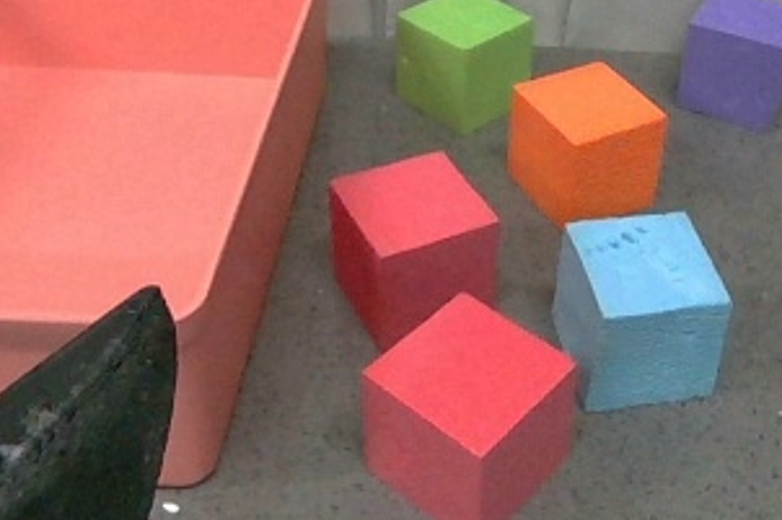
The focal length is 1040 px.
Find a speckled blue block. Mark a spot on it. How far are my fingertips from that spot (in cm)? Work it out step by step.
Where the fingertips would meet: pixel (608, 327), depth ≈ 10.2 cm
Speckled blue block: pixel (640, 306), depth ≈ 42.6 cm
Ahead = object depth - fingertip depth = 42.6 - 10.2 = 32.4 cm
Right of the fingertips ≈ 4.6 cm
Down from the fingertips ≈ 5.0 cm
Total distance = sqrt(ahead^2 + right^2 + down^2) = sqrt(32.4^2 + 4.6^2 + 5.0^2) = 33.1 cm
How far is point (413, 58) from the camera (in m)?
0.630
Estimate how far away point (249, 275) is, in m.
0.446
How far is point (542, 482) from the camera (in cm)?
41.5
